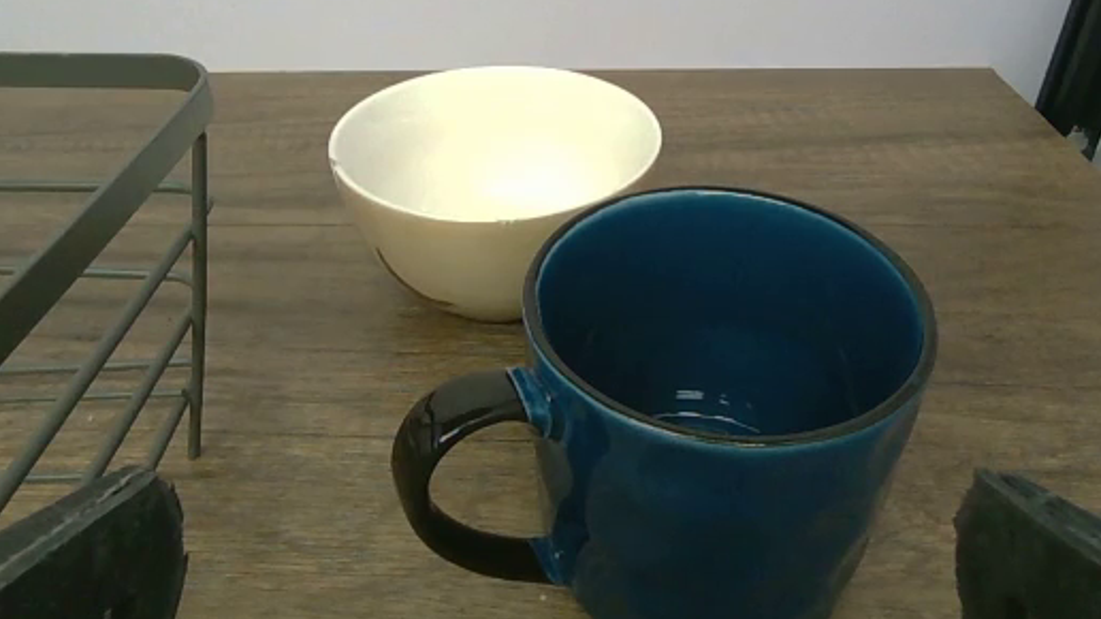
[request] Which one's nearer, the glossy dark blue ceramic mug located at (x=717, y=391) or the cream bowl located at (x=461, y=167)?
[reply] the glossy dark blue ceramic mug
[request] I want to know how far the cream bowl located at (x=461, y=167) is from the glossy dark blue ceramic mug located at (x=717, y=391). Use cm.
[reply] ~14.8 centimeters
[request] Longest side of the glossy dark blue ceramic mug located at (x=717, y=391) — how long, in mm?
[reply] ~110 millimeters
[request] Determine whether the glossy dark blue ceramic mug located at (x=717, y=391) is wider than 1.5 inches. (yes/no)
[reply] yes
